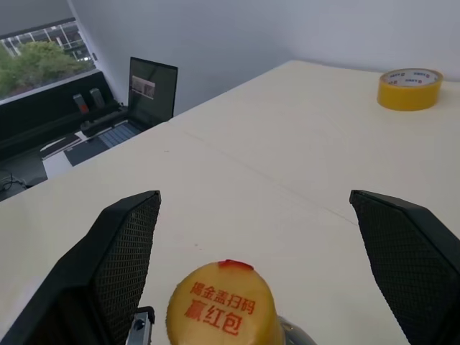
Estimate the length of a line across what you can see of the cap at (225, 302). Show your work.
Actual span ~ 3.4 cm
Opposite edges: (169, 302), (274, 302)
Span in pixels = 274 - 169 = 105 px
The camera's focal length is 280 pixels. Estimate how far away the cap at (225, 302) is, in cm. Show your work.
Distance from the camera = focal length * actual span / span in pixels = 280 * 3.4 / 105 = 9.1 cm
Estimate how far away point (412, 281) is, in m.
0.07
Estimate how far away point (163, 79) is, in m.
0.86
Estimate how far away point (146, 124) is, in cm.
94.5
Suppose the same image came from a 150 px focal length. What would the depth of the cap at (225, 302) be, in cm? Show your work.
Distance from the camera = focal length * actual span / span in pixels = 150 * 3.4 / 105 = 4.9 cm
